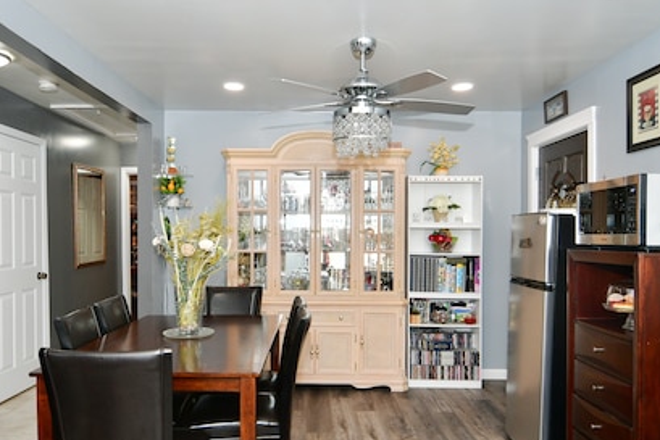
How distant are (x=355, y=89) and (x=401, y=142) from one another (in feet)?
6.52

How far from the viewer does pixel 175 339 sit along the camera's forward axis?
2732 mm

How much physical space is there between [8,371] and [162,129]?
2302mm

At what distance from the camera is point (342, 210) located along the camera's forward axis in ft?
15.6

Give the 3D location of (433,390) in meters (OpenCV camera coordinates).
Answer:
(0.84, 1.41, 4.65)

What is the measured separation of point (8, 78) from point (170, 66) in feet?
4.03

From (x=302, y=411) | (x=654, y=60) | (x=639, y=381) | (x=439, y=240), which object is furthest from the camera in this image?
(x=439, y=240)

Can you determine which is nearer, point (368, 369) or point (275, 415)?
point (275, 415)

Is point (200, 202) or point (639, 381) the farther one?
point (200, 202)

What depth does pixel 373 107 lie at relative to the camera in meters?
3.07

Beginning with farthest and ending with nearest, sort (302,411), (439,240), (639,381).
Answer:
(439,240) → (302,411) → (639,381)

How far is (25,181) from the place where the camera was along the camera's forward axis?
4.49 m

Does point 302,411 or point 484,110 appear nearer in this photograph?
point 302,411

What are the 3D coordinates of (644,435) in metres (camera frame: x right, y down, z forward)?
(1.29, 0.89, 2.37)

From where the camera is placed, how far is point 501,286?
196 inches

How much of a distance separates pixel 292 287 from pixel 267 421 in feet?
7.41

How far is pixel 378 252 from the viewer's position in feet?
15.5

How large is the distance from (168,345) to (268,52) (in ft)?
6.06

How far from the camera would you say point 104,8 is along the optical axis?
109 inches

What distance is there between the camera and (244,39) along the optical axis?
3219 mm

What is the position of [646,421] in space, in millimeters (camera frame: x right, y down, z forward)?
(1294, 831, 2369)

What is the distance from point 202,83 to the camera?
4.09 metres

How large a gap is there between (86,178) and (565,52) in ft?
14.8
